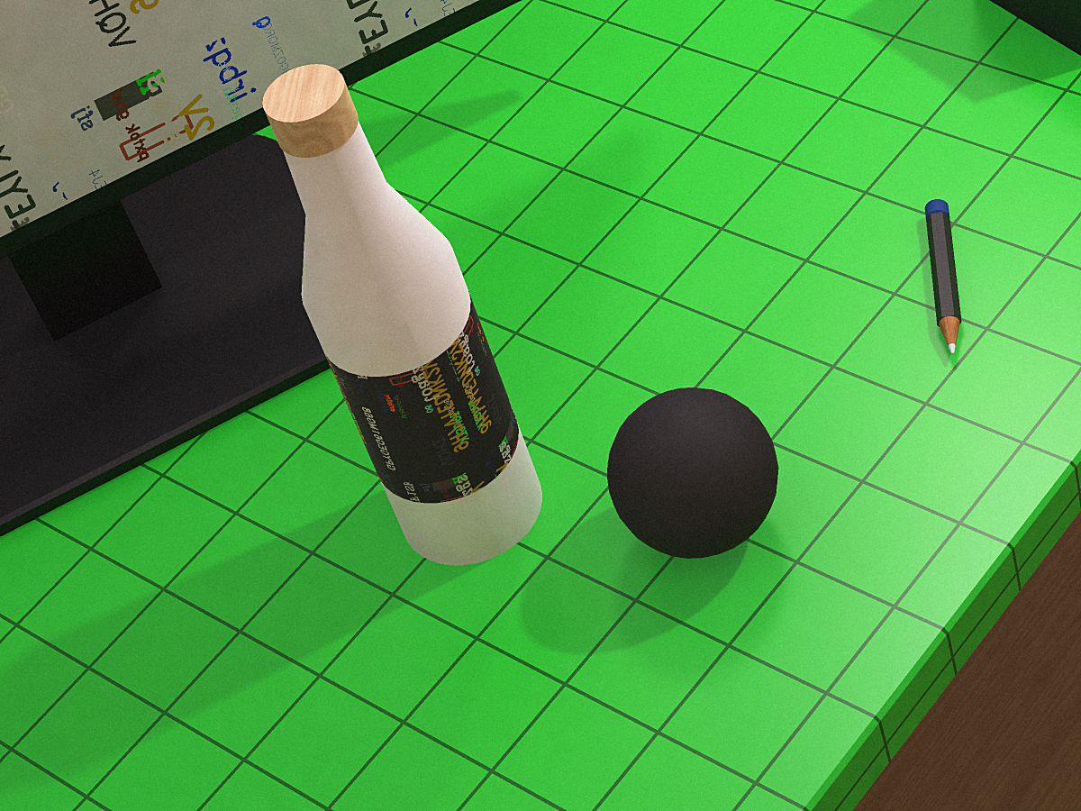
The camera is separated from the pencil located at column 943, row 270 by 111.5 cm.
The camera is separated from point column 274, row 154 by 127.0 cm.
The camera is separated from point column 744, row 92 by 123.4 cm.
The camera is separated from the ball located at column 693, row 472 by 100.8 cm.
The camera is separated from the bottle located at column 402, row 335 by 98.7 cm.
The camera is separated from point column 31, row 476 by 116.3 cm.
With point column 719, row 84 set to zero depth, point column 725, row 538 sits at -22.0 cm.
